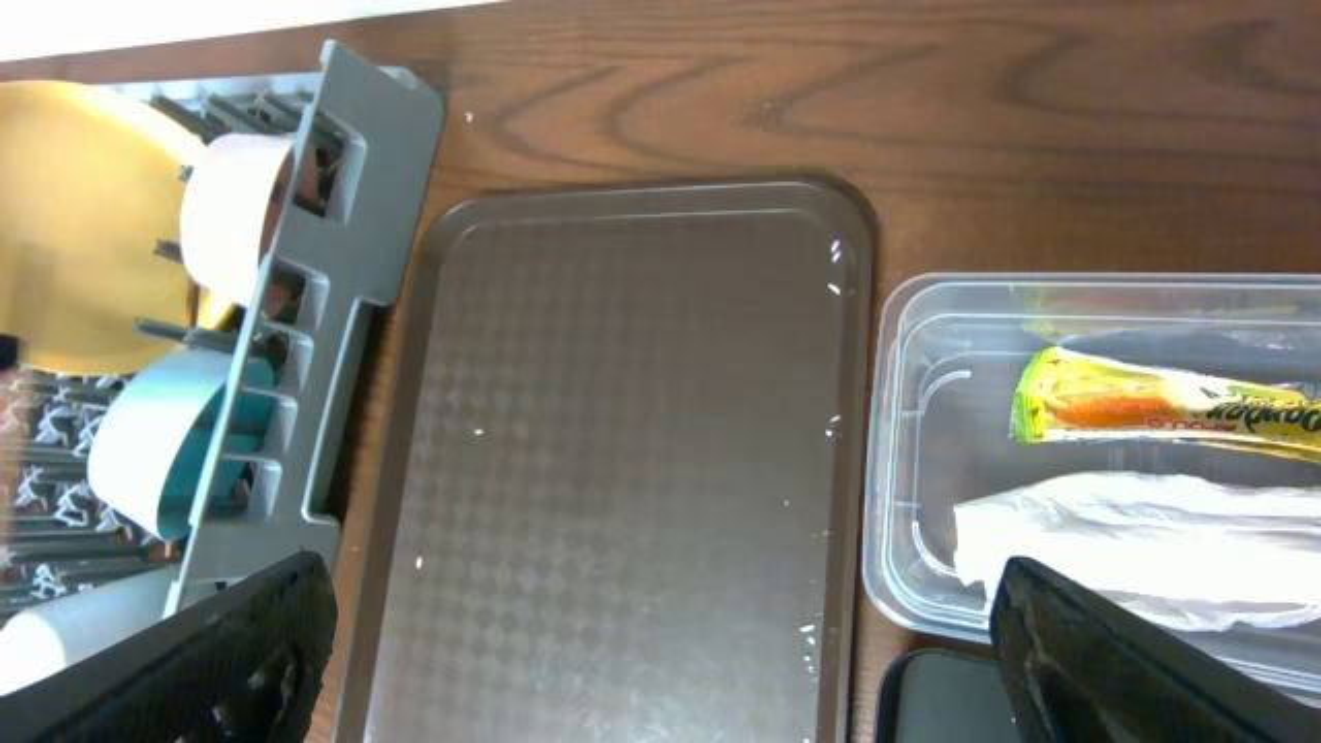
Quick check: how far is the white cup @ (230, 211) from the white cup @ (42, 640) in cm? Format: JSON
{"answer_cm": 24.2}
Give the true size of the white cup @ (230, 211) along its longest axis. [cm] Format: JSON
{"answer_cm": 9.5}
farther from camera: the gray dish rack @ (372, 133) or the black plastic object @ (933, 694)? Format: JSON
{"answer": "gray dish rack"}
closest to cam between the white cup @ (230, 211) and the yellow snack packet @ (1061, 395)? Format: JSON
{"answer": "yellow snack packet"}
